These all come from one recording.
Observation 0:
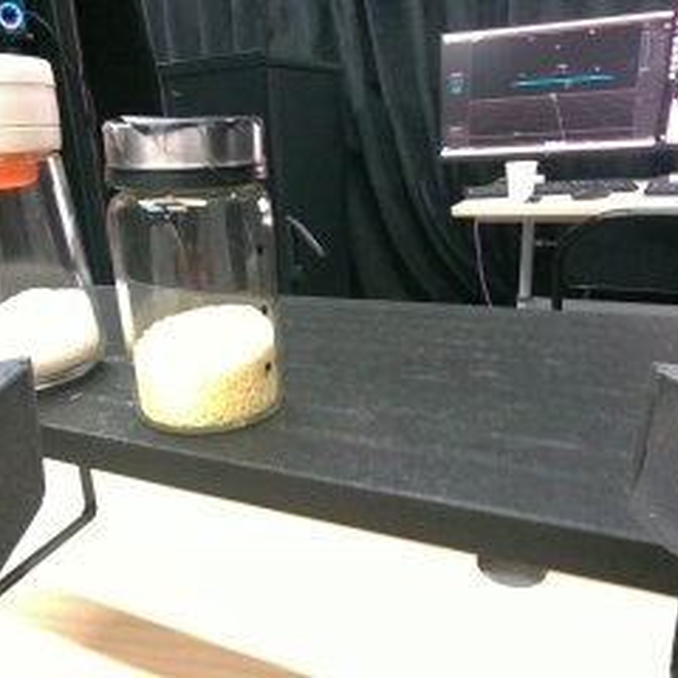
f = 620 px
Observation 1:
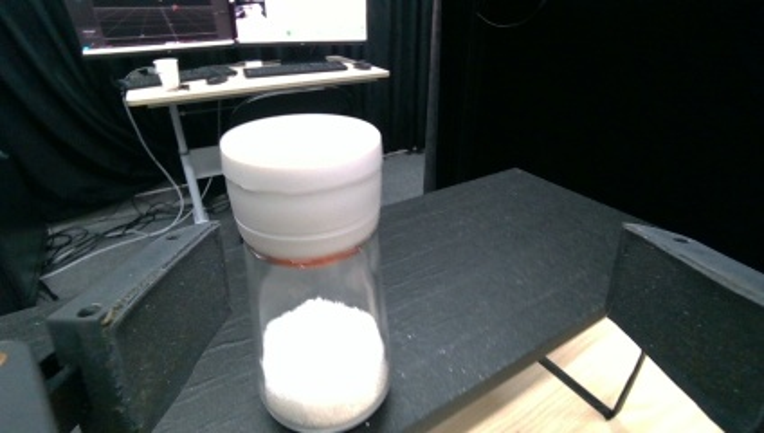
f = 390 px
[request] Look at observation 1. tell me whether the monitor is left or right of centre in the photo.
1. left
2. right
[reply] 1. left
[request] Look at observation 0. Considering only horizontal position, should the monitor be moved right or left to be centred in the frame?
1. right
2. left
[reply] 2. left
